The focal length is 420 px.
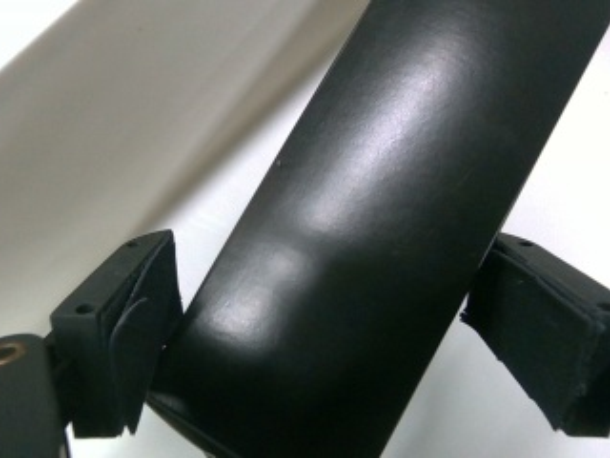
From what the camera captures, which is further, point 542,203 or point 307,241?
point 542,203

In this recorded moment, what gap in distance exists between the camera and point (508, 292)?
0.279 ft

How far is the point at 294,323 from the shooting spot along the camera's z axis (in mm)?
80

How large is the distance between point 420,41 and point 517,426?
126 mm

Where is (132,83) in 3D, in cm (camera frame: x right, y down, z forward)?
(-4.0, -3.4, 9.4)

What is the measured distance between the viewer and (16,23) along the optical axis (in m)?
0.156

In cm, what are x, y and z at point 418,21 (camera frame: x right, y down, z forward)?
(2.3, -4.2, 8.5)

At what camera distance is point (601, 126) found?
15.2 centimetres

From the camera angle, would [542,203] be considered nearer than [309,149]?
No

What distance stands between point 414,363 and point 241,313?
0.036 meters

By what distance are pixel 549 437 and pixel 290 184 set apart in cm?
12.7

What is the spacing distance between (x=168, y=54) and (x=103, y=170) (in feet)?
0.120

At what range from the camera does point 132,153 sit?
0.374 feet

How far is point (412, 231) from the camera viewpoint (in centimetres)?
8.2

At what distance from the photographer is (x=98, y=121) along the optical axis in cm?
9.5

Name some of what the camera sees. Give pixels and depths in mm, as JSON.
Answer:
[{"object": "slab", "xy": [414, 172], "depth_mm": 83}]

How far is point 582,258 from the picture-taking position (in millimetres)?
147
